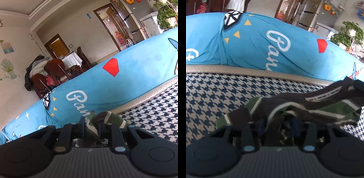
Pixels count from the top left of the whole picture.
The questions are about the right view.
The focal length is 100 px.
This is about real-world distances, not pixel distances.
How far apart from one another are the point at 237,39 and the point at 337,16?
2.532 metres

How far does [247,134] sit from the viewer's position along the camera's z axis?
74 mm

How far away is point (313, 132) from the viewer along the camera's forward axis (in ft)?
0.246

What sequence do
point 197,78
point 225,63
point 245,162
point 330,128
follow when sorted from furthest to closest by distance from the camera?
point 225,63
point 197,78
point 330,128
point 245,162

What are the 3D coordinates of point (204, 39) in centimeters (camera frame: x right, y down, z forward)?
(-21.6, -15.4, 22.7)

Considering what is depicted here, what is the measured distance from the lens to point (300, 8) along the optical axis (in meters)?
2.130

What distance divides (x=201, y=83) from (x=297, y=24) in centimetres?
280.1

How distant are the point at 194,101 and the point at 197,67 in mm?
128

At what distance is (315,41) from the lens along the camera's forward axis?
332mm

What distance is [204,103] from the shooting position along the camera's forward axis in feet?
0.629

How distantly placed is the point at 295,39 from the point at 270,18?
109 mm

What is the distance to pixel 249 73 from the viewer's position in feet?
0.986

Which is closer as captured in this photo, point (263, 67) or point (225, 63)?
point (225, 63)

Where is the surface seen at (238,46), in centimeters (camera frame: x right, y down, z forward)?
(-11.0, -12.9, 27.3)

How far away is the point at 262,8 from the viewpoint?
2.849m

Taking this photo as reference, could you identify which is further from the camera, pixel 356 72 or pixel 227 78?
pixel 356 72

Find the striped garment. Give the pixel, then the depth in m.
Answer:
(324, 109), 0.144 m

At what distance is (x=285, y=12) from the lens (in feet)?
11.362

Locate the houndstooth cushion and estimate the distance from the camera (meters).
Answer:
(201, 98), 0.196 meters
